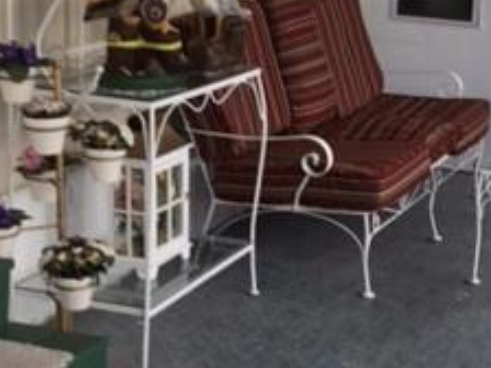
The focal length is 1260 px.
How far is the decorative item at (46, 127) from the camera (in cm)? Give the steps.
Opposite edges: (46, 97), (46, 157)
True span ≈ 15.7 cm
Span in pixels = 157 - 97 = 60 px
Depth = focal length × true span / span in pixels = 1260 × 15.7 / 60 = 329.7 cm
